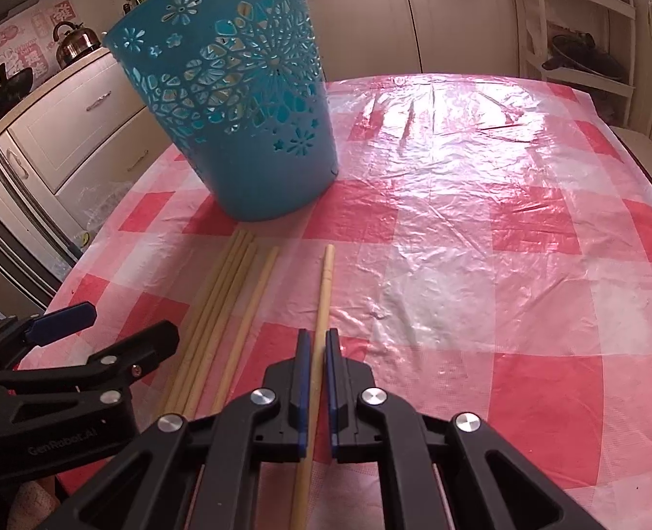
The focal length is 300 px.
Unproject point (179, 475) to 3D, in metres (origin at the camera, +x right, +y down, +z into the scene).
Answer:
(-0.034, 0.050, 0.051)

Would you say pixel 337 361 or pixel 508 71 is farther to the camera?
pixel 508 71

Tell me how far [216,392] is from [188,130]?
5.46 inches

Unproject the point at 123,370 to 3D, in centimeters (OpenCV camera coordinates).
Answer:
(-7.3, 3.9, 8.5)

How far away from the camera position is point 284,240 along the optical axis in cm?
18.2

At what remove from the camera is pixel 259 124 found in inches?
5.71

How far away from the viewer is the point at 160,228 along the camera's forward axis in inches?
9.13

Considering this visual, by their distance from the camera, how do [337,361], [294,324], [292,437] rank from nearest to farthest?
[292,437] → [337,361] → [294,324]

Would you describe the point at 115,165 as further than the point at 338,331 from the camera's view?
Yes

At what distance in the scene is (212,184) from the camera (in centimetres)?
18.1

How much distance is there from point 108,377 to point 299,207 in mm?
153

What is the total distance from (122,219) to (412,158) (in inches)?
11.51

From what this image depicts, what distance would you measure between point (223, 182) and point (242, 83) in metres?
0.07

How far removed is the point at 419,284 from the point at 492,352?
0.05 meters

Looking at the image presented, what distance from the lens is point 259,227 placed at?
0.645ft

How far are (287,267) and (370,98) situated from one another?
0.23 metres

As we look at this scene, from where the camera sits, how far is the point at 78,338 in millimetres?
174

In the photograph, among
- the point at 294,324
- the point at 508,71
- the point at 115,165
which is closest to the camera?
the point at 294,324

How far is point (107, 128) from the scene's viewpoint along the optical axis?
0.87 metres

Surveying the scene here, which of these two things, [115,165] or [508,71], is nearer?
[508,71]

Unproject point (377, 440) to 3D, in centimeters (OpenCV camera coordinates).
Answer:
(1.4, 4.6, 6.7)

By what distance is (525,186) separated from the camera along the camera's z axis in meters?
0.16

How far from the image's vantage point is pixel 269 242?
0.18 meters
